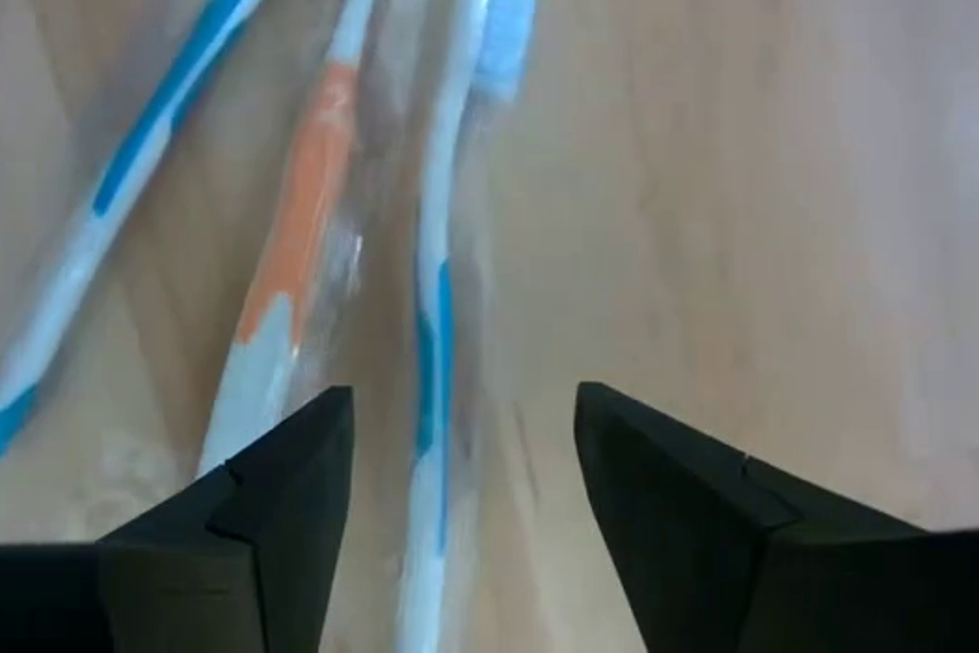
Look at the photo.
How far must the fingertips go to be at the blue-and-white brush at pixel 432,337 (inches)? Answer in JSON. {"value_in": 0.9}
